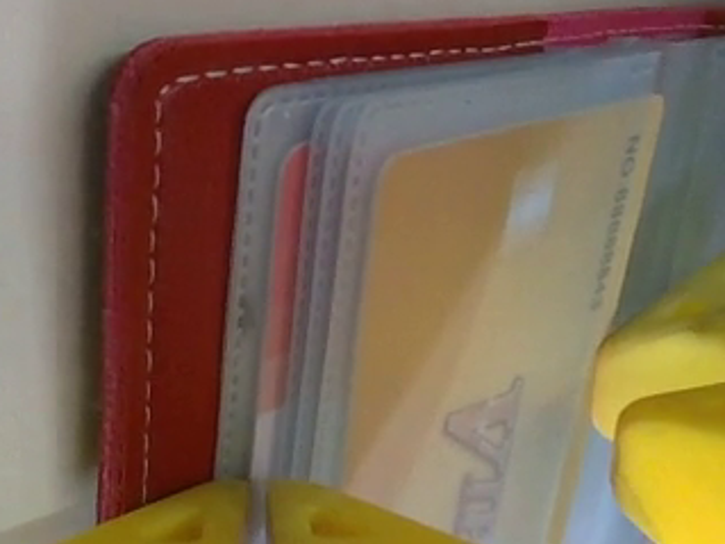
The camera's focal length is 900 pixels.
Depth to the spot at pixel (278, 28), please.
8.2 centimeters
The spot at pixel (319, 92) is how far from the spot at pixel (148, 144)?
1.8 centimeters
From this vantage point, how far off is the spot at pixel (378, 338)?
9.8 centimeters
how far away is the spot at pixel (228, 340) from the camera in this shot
8.3 centimeters
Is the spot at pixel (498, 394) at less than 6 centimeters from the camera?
no
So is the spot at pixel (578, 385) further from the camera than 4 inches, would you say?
yes
